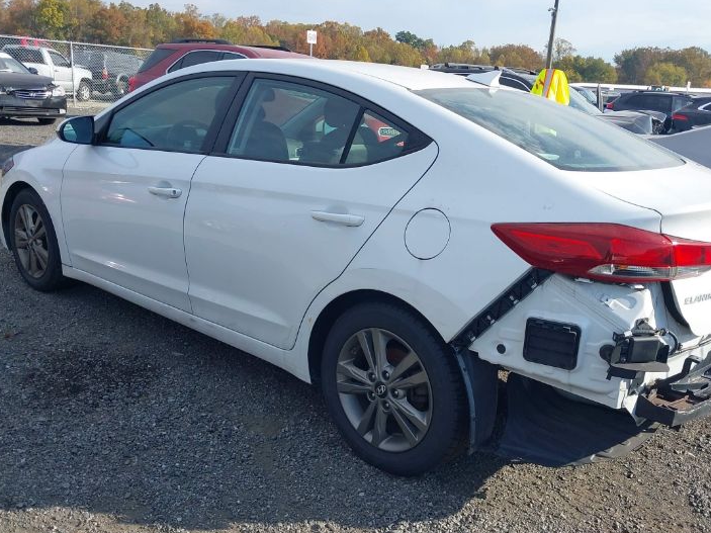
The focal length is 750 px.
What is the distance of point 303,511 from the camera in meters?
3.01

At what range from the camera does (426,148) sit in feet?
10.0

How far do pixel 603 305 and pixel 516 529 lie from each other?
999mm

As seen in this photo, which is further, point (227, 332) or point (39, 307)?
point (39, 307)

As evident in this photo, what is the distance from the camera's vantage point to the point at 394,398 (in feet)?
10.3

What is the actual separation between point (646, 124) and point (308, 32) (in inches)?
502

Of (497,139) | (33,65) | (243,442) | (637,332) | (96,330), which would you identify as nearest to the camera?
(637,332)

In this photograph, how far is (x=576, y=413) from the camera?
9.37 ft

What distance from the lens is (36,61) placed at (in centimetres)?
2242

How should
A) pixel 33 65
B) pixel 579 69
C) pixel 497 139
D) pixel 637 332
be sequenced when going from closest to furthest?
1. pixel 637 332
2. pixel 497 139
3. pixel 33 65
4. pixel 579 69

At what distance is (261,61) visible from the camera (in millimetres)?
3903

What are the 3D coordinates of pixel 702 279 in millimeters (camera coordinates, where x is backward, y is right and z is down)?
(-2740, 1287, 49)

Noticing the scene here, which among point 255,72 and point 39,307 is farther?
point 39,307

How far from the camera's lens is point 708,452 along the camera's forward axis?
3.54m

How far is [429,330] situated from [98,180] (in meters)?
2.45

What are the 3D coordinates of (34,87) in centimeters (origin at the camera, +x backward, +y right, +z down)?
(-1565, -656, -367)

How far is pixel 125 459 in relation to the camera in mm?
3309

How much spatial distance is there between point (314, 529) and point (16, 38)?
915 inches

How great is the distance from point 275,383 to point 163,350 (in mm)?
787

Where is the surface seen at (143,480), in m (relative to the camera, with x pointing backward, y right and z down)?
(-3.16, -0.88, 0.89)

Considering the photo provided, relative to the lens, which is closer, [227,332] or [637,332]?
[637,332]

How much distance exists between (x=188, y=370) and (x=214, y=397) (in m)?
0.38

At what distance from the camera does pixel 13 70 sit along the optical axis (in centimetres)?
1628
